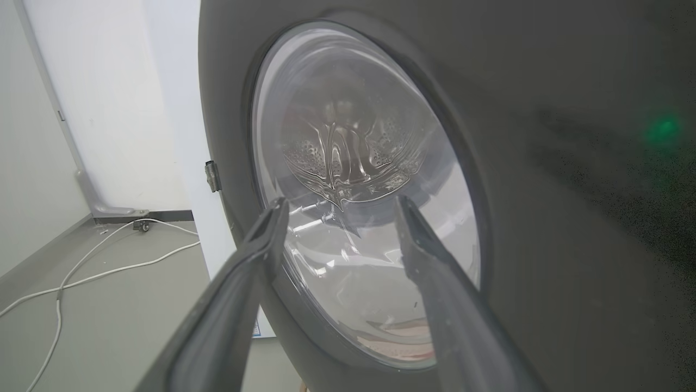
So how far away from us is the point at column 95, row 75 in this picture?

It's about 84.8 centimetres away.

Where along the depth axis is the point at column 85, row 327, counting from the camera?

Looks like 66.8 centimetres.

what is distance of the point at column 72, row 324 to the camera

About 67.3 centimetres.

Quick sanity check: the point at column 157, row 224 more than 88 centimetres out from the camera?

yes

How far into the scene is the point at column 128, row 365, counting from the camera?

Close to 58.3 centimetres.

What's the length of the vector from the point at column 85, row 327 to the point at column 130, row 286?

approx 14.9 centimetres

